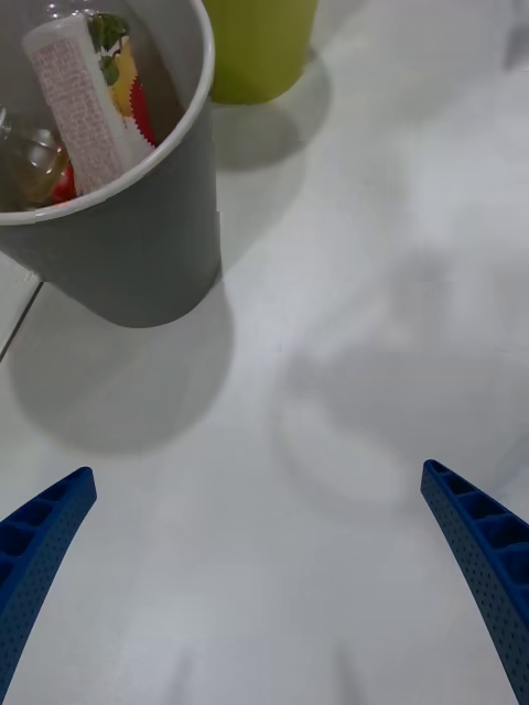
distance camera the surface at <190, 231>
Give it in mm. Tell me briefly. Answer: It's roughly 313 millimetres from the lens.
The surface at <251, 109> and the surface at <131, 22>: which of them is farther from the lens? Tell me briefly. Answer: The surface at <251, 109> sits farther back.
So how far away from us is the surface at <185, 271> in this picture? Give it in mm. Tell me briefly. Answer: 356 millimetres, roughly.
The surface at <308, 141> or the surface at <149, 223>: which one is nearer the camera? Tell me briefly. Answer: Looks like the surface at <149, 223>.
